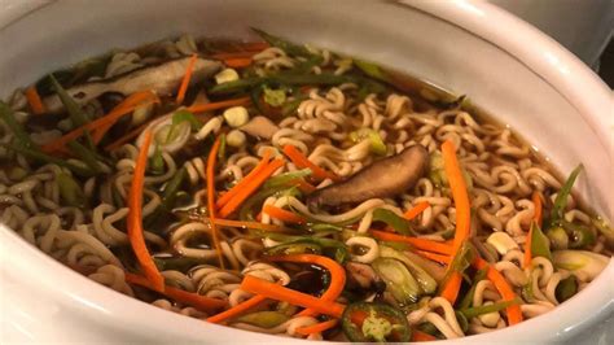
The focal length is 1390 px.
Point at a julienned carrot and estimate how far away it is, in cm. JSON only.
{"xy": [460, 214], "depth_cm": 41.0}
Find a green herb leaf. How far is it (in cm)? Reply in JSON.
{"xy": [564, 197], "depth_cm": 42.9}
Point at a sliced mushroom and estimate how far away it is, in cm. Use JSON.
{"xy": [139, 81], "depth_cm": 44.6}
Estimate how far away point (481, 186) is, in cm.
43.9
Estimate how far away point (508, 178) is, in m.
0.446
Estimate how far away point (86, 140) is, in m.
0.422
